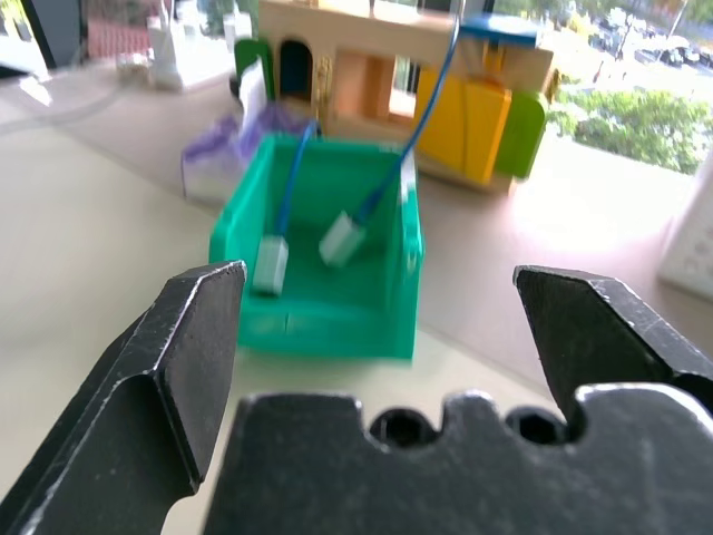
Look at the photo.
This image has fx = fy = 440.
Operator: Compute the depth of pixel (596,261) in camera coordinates.
Robot: roughly 13.6 in
Operator: Pixel (582,320) — depth?
Robot: roughly 3.0 in
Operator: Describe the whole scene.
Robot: Dark gripper jaws frame a pale tabletop where an open green bin holds the white ends of two blue cables. Behind it are a purple-and-white tissue box and a wooden toy structure with yellow, green and blue parts. Bright daylight comes through a window, with greenery and parked cars outside.
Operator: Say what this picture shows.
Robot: A robot gripper faces an open green plastic bin with two white connectors on blue cables, with a wooden toy house behind it.
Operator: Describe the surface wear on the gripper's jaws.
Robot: Scuffed, with worn pale edges
Operator: Next: pixel (205,80) or the teal-green plastic bin located at (324,269), which is closer to the camera?
Robot: the teal-green plastic bin located at (324,269)
